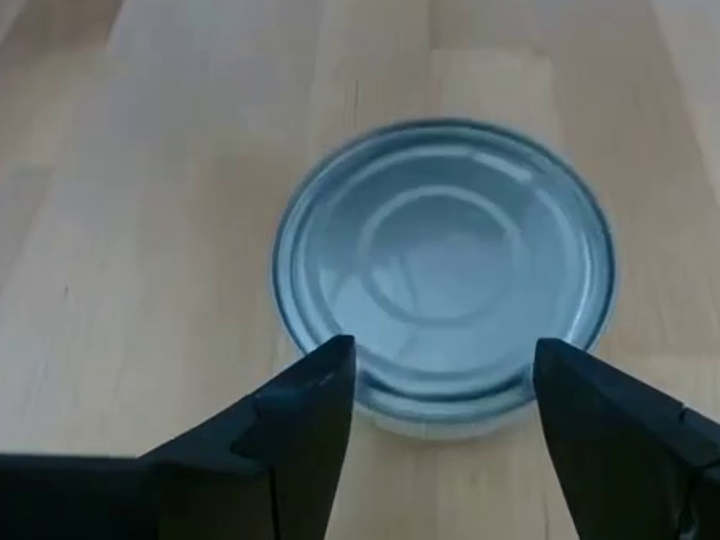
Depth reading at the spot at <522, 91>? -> Roughly 194mm.
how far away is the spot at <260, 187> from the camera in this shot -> The camera is 185mm from the spot at <260, 187>.
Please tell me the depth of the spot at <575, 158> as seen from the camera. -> I'd estimate 177mm.
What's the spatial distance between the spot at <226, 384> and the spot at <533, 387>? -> They're about 88mm apart.
